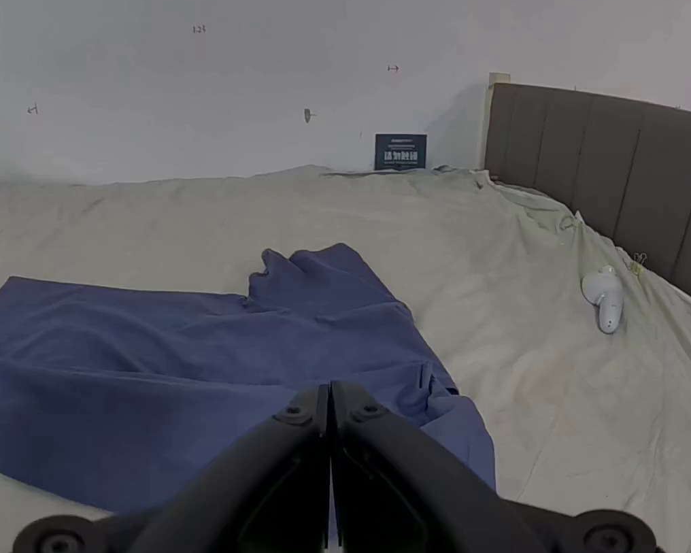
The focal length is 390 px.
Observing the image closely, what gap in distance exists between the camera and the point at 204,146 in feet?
3.653

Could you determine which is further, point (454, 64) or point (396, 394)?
point (454, 64)

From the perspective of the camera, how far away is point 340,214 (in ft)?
2.634

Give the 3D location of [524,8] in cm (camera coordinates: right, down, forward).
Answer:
(63.1, -89.3, 101.3)

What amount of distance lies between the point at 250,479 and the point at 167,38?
4.116ft

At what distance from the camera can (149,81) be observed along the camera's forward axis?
0.987 m

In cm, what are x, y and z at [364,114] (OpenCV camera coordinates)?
(6.1, -50.5, 113.8)

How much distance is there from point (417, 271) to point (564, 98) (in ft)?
1.834

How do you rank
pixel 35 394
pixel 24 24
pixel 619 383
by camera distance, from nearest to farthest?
pixel 35 394 → pixel 619 383 → pixel 24 24

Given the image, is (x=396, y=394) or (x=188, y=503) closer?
(x=188, y=503)

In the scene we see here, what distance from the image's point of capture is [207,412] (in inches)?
13.29

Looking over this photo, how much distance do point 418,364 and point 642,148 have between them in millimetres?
548

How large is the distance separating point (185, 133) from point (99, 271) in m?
0.698

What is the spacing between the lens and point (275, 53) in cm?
100.9

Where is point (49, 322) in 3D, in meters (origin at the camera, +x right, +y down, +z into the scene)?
(-0.392, 0.076, 0.420)

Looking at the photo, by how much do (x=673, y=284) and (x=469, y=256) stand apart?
14.06 inches

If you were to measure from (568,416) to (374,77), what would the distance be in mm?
1069

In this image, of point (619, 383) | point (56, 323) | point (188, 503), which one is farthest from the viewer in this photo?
point (56, 323)

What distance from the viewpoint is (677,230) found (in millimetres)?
464

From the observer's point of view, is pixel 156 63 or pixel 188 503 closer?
pixel 188 503

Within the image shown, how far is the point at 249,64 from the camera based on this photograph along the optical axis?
1013 millimetres

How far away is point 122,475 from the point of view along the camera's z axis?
27.0 cm

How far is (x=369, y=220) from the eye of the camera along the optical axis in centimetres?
77.0
